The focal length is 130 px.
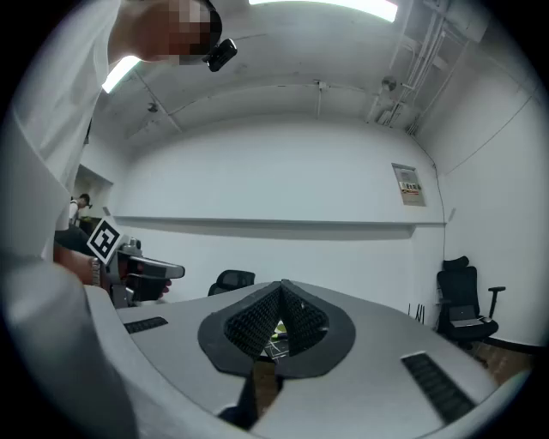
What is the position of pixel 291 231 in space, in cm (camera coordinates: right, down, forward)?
(11.4, 12.2, 124.3)

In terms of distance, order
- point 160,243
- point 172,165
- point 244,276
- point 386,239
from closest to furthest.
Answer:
point 244,276, point 386,239, point 160,243, point 172,165

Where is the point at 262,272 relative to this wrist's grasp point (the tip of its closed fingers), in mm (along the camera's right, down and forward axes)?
(-148, 451, 1048)

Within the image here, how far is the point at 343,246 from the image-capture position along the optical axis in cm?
115.5

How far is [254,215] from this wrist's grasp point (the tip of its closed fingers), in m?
1.090

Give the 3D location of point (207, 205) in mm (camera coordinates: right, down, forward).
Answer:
(-757, -138, 1248)

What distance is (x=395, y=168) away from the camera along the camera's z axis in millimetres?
1215

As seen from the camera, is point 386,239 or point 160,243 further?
point 160,243

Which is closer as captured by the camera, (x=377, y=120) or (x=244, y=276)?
(x=244, y=276)

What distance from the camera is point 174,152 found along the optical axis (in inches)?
63.15

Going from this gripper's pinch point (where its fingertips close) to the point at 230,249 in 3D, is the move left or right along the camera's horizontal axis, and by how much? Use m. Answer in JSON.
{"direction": "left", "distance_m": 0.490}

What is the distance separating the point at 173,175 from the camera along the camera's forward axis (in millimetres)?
1449

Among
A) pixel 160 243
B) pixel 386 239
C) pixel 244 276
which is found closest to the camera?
pixel 244 276

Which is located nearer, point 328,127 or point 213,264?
point 213,264

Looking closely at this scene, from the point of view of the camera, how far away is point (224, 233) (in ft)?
4.249

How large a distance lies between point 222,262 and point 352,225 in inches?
52.98

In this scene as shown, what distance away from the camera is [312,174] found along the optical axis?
124.3 centimetres

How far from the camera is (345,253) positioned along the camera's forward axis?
1.135 meters

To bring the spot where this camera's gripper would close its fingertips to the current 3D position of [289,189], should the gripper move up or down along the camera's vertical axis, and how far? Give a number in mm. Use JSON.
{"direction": "up", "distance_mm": 335}

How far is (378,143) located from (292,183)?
1.353 meters

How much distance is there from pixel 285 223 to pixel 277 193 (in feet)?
0.969

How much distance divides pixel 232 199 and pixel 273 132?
1.008m

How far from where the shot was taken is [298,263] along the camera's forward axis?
3.772 feet

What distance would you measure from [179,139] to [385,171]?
3.092m

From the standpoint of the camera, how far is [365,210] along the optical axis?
3.602 feet

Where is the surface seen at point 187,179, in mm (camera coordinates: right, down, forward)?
(-1153, -488, 1387)

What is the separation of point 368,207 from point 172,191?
7.376ft
